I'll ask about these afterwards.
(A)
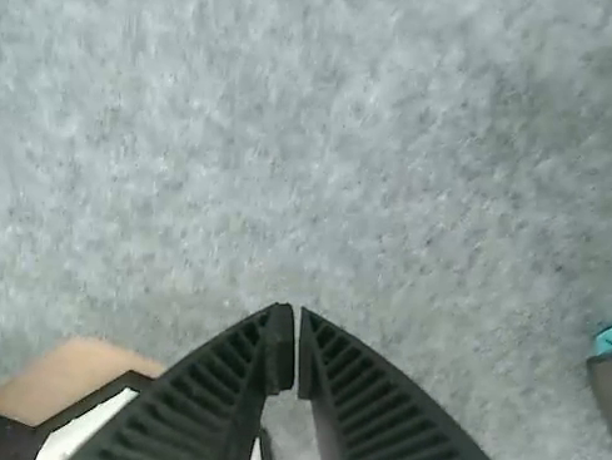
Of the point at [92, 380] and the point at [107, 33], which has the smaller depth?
The point at [107, 33]
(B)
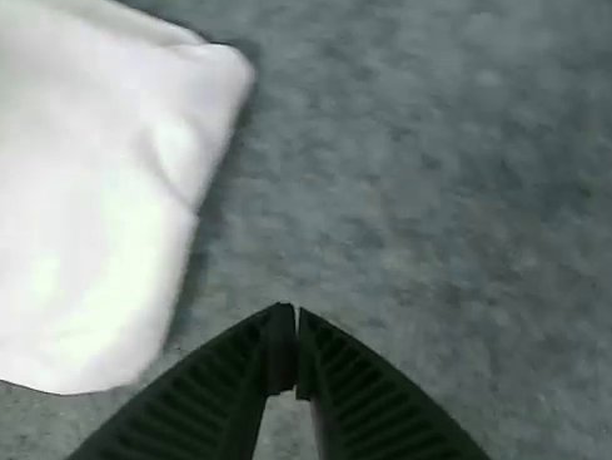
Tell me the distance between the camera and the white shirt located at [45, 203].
22.3 centimetres
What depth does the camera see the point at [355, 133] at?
22.4 centimetres
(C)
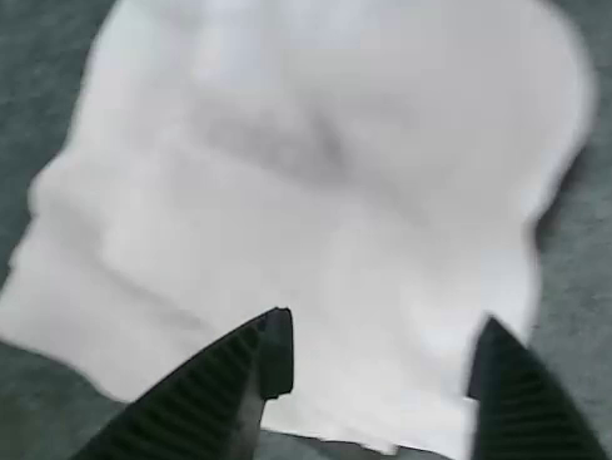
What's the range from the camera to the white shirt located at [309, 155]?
22.3 centimetres
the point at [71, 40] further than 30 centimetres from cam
No
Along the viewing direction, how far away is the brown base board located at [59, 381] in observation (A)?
26.1 centimetres
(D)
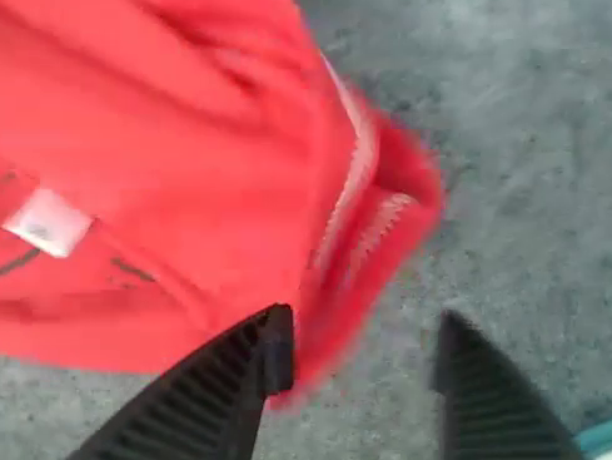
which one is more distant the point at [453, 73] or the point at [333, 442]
The point at [333, 442]
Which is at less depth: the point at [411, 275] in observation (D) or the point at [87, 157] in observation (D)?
The point at [87, 157] in observation (D)
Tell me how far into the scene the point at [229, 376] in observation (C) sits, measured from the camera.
10.7 centimetres
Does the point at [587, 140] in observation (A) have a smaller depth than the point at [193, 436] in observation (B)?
No
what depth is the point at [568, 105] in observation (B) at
22.4 centimetres
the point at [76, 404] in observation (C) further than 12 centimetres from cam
Yes
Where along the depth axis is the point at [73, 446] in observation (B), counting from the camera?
24.4 centimetres
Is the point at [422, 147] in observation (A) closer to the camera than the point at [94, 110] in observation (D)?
No
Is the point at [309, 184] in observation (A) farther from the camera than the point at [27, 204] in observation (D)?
Yes
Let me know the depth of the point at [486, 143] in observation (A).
21.3 centimetres
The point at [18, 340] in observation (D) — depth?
19.9 centimetres
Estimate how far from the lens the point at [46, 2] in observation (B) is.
20.9 centimetres
